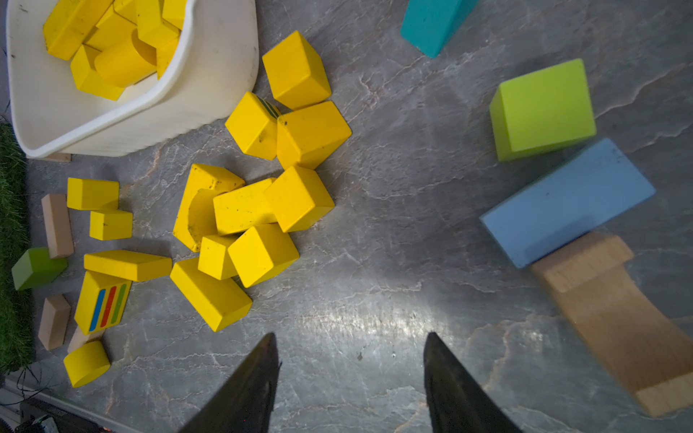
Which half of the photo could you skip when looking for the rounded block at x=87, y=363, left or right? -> right
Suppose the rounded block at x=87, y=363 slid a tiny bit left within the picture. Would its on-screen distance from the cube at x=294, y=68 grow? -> yes
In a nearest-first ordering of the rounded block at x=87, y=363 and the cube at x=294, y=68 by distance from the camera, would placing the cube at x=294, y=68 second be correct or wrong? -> wrong
